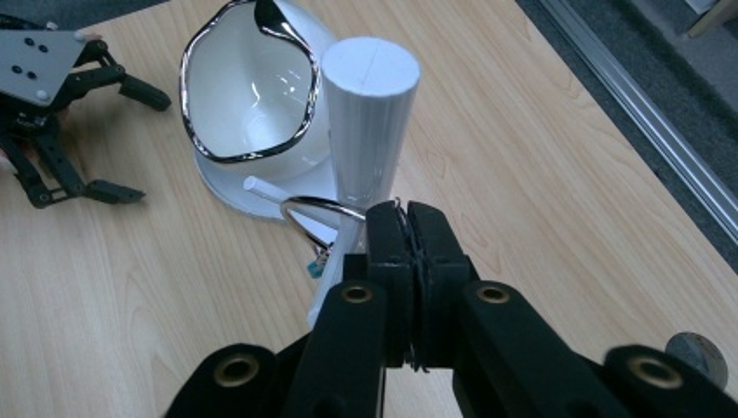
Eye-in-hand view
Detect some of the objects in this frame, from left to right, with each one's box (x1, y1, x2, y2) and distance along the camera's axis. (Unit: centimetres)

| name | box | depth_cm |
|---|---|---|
| white cup | [179, 0, 334, 181] | 33.5 |
| white saucer | [193, 150, 336, 221] | 33.5 |

